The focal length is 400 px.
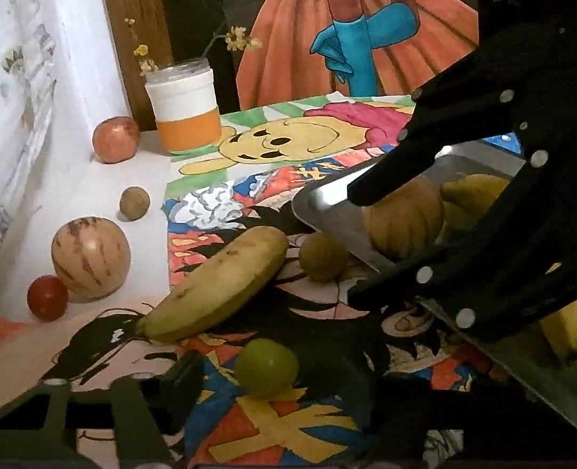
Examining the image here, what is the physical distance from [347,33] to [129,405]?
82.4 cm

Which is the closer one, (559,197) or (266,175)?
(559,197)

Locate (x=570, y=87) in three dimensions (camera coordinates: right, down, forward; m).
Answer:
(0.111, -0.060, 0.118)

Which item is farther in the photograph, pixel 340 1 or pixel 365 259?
pixel 340 1

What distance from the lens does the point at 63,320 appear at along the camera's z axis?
21.7 centimetres

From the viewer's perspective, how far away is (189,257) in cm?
26.6

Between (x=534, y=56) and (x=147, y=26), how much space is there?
0.49m

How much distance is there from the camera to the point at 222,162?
1.379 feet

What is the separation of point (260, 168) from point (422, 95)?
0.738 ft

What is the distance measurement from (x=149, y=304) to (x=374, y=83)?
2.468ft

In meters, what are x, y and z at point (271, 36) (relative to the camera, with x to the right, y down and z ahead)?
(-0.030, -0.396, 0.719)

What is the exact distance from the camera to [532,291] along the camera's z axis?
0.342 feet

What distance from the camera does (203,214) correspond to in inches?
12.68

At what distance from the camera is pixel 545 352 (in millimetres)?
157

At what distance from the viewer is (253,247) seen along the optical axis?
0.21 m

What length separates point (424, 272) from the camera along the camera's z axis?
0.14 meters

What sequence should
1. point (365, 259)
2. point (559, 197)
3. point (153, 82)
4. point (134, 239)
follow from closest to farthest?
point (559, 197)
point (365, 259)
point (134, 239)
point (153, 82)

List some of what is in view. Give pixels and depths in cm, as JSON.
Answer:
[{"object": "red tomato", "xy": [47, 298], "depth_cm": 21.2}, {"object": "orange-and-white jar", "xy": [187, 112], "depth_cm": 44.1}, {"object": "reddish apple", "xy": [116, 139], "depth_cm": 45.8}, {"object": "striped melon", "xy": [90, 257], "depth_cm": 21.4}, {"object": "tan ribbed fruit", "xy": [402, 218], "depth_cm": 22.1}, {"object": "green grape-like fruit", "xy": [267, 367], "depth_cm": 15.6}]
